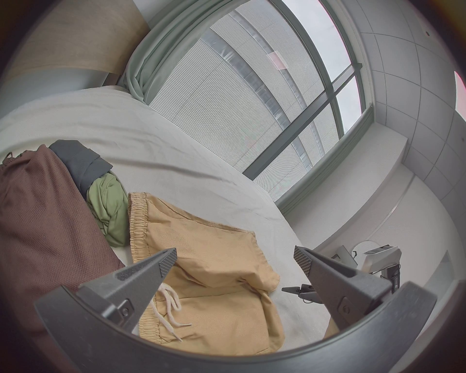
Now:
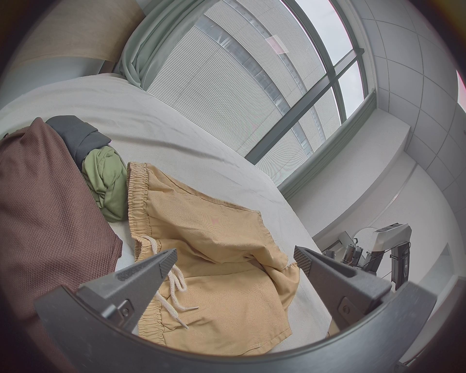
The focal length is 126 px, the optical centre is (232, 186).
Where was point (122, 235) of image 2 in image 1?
[125, 259]
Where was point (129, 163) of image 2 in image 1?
[130, 194]
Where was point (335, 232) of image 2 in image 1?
[333, 245]
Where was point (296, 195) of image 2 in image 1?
[294, 209]
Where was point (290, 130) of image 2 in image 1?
[290, 144]
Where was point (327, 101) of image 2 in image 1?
[326, 116]
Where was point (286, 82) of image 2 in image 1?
[284, 100]
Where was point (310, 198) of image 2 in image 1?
[308, 213]
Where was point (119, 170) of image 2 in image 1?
[121, 200]
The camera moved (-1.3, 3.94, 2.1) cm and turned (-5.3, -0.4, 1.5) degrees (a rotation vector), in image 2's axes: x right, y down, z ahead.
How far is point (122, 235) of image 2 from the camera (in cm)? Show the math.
In image 1: (125, 259)
Lens distortion: too large to triangulate
Depth by eye ≈ 14.2 cm
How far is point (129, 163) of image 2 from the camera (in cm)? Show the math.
In image 1: (130, 194)
Lens distortion: too large to triangulate
Depth by eye ≈ 16.6 cm
